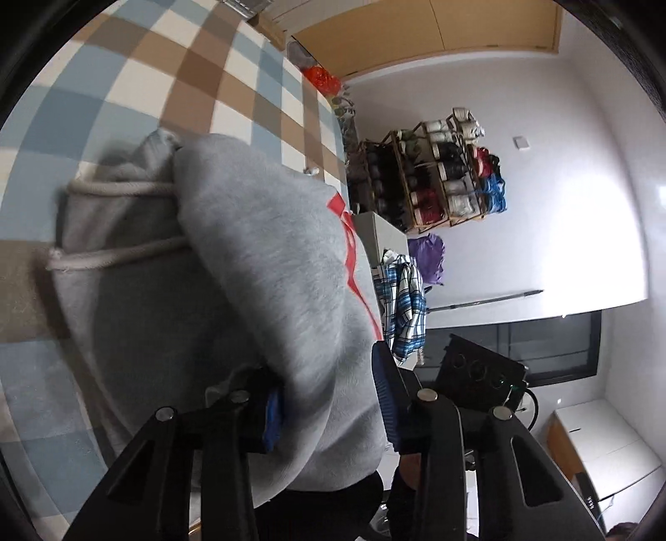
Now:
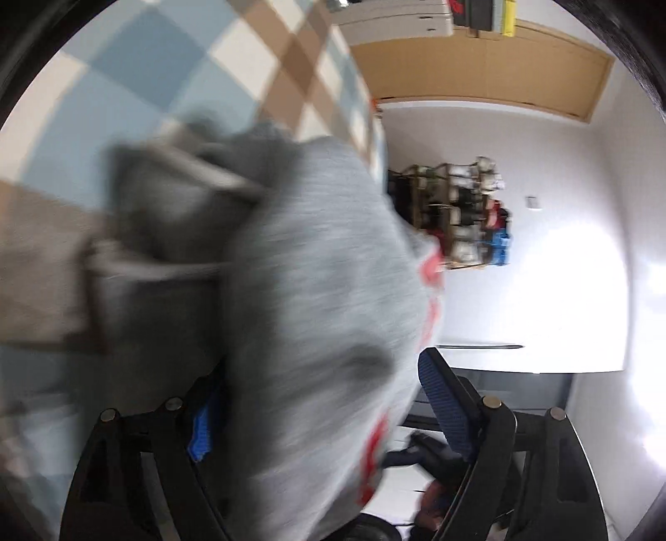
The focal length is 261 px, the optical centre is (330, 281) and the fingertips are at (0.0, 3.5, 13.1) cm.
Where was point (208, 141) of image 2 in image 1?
[119, 165]
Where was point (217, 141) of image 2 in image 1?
[126, 163]
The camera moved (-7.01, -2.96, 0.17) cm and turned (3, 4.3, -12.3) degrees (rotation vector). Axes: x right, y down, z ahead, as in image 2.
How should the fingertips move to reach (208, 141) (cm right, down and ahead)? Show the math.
Match in image 1: (119, 165)
Lens distortion: too large to triangulate
Estimated depth: about 12.0 cm
Right of the camera: about -6.9 cm
Down from the camera: about -7.9 cm
From the fingertips = (right, down, depth) - fingertips = (-6.9, -7.9, 12.0) - (0.0, 3.5, 13.1) = (-6.9, -11.4, -1.1) cm
Is that point where the fingertips would close? no
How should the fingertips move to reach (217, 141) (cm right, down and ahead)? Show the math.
Match in image 1: (126, 163)
Lens distortion: too large to triangulate
Estimated depth: about 12.7 cm
Right of the camera: about -6.6 cm
Down from the camera: about -8.3 cm
From the fingertips = (right, down, depth) - fingertips = (-6.6, -8.3, 12.7) - (0.0, 3.5, 13.1) = (-6.6, -11.8, -0.4) cm
Is that point where the fingertips would close? no
